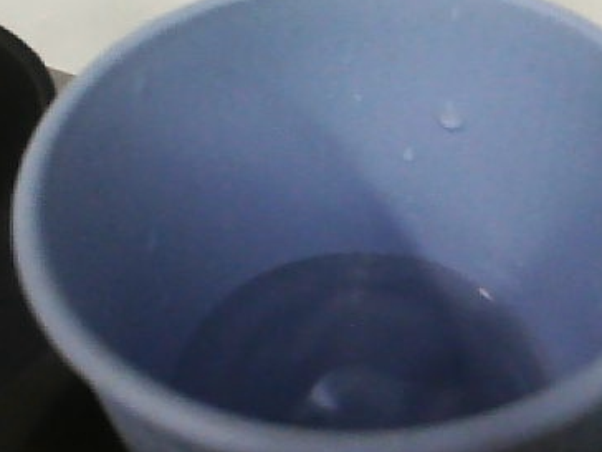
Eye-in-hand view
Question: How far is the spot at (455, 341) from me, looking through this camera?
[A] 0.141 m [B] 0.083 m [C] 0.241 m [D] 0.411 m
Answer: A

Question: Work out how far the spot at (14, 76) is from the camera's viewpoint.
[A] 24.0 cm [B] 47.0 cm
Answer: A

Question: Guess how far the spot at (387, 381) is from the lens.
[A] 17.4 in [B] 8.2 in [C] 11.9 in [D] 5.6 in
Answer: D

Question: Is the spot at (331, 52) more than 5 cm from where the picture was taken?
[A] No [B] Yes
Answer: B

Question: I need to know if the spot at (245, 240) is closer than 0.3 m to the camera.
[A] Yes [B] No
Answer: A

